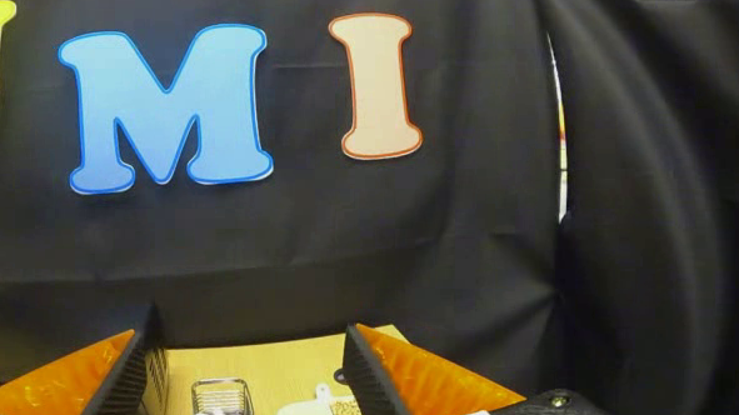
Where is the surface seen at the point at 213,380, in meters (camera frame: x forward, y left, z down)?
(0.483, 0.195, 0.282)

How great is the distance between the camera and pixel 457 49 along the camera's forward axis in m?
0.694

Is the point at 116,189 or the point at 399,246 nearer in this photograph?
the point at 116,189

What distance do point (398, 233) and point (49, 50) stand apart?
2.242ft

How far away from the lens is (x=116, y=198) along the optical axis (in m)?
0.509

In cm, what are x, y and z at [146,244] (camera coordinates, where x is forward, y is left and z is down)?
(54.3, 33.6, 7.2)

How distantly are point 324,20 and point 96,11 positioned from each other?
0.372 meters

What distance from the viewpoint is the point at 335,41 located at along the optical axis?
604 mm

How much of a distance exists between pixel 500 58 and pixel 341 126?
0.375 metres

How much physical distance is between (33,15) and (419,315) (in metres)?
0.932

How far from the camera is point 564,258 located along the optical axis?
0.749 meters

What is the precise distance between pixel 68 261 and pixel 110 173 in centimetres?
18.6

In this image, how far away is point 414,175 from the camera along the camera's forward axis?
0.711m

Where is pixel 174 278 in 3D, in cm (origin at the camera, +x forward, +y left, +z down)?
(57.3, 30.1, 13.5)

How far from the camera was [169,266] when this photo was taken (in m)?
0.566

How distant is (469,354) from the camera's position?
2.673 feet

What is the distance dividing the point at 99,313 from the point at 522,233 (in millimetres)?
751

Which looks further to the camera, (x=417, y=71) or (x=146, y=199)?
(x=417, y=71)

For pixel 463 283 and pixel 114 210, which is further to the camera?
pixel 463 283

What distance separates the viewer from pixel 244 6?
0.532 metres

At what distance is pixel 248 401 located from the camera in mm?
459
